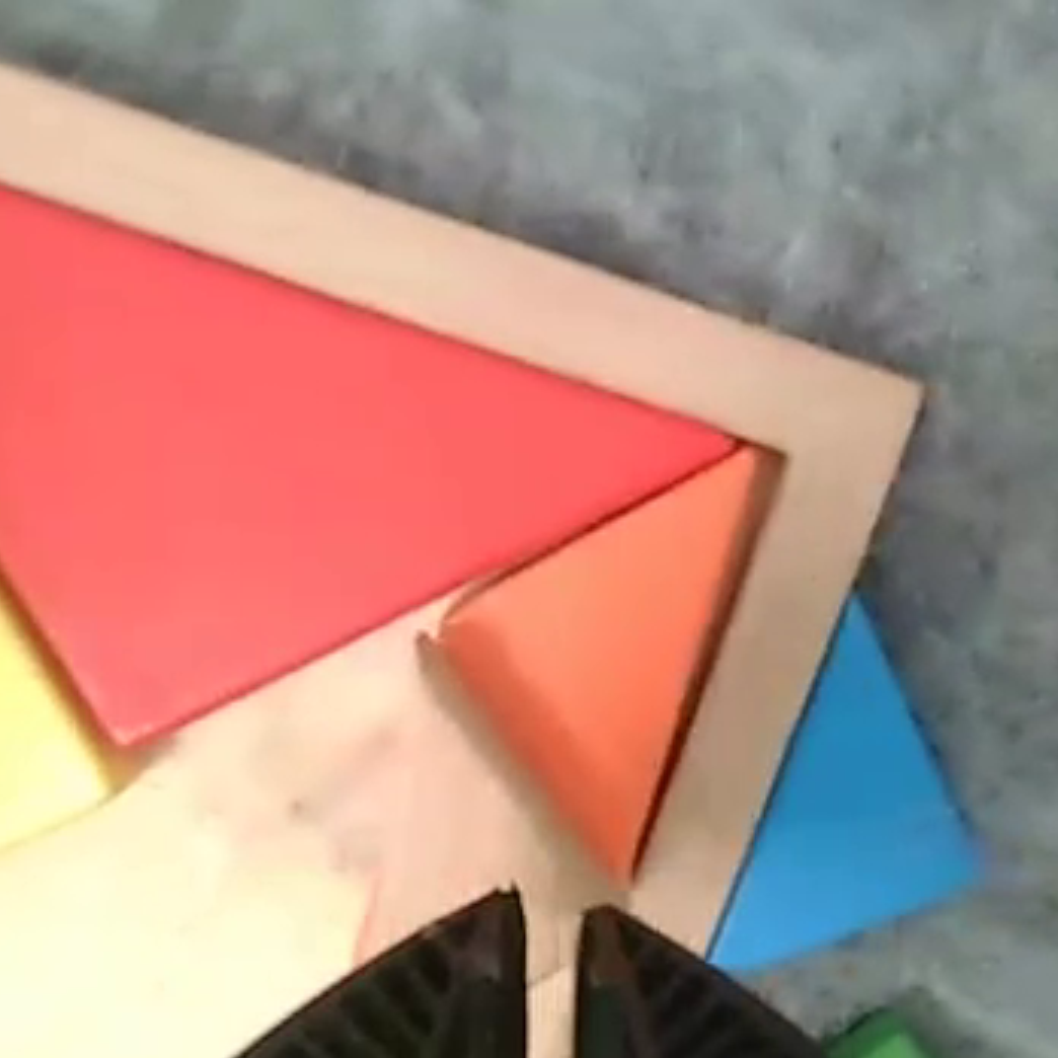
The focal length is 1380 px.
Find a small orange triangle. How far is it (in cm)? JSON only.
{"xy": [615, 676], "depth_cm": 13.6}
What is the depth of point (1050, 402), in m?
0.137
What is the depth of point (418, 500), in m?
0.132
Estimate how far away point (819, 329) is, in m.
0.136
